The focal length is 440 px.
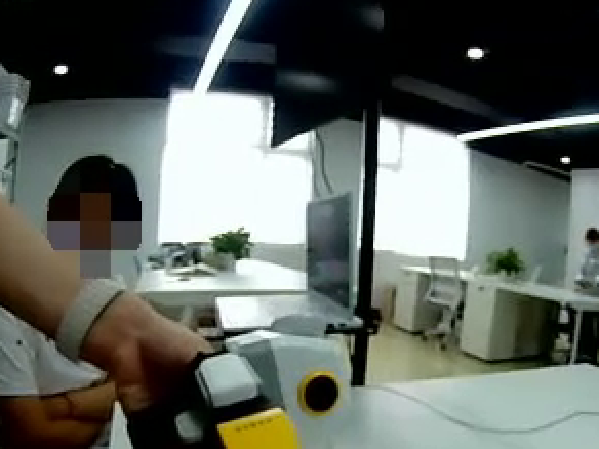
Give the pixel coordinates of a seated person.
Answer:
(62, 365)

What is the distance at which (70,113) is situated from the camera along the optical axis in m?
4.007

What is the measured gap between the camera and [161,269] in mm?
3014

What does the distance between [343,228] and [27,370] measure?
2.249 ft

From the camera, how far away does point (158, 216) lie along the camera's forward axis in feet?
13.825

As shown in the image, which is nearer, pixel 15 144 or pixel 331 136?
pixel 15 144

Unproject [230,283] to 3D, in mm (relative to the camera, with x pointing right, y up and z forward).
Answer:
(-386, -330, 2414)

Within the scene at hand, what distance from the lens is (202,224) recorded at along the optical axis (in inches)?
169.86

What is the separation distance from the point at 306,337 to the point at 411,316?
4622 millimetres

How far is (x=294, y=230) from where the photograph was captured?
14.905 feet

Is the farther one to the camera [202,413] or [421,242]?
[421,242]

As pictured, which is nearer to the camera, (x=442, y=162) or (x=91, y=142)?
(x=91, y=142)

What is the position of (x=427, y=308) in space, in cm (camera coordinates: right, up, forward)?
(142.1, -89.1, 460.0)

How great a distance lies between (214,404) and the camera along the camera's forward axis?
0.168 m

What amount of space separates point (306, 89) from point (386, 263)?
4147mm

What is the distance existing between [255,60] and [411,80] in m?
1.584

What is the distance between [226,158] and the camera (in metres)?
4.417

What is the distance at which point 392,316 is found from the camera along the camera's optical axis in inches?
195.99
